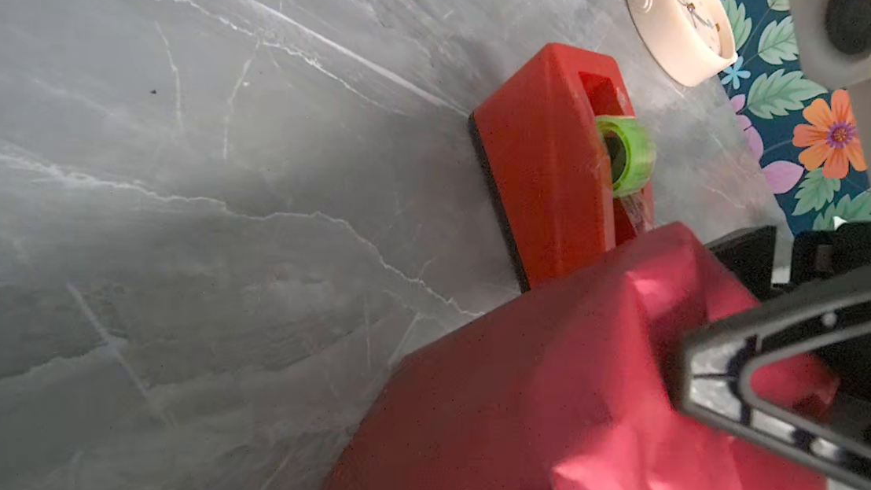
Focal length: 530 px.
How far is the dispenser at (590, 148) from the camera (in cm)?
26.8
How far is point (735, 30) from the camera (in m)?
0.63
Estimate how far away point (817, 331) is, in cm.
11.1
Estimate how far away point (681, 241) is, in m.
0.14
